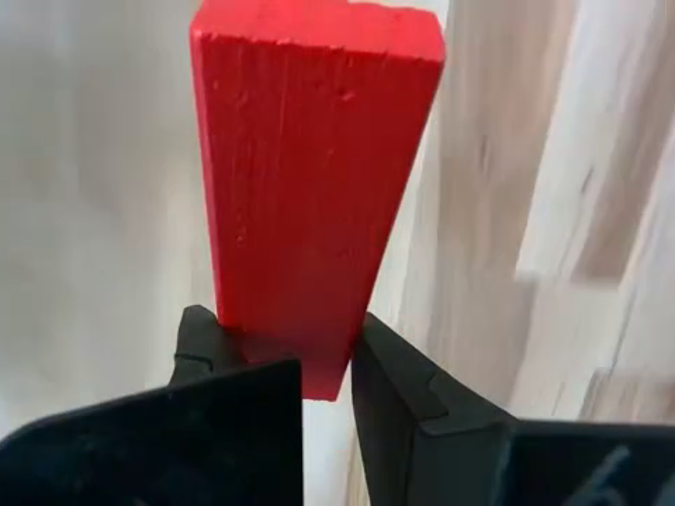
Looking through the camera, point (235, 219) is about 68 mm away.
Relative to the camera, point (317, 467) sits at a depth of 210 mm.
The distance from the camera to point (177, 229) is 174 mm.
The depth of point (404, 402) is 68 mm.
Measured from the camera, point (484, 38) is 158 mm away.
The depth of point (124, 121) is 161 mm.
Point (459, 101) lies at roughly 164 mm from the camera.
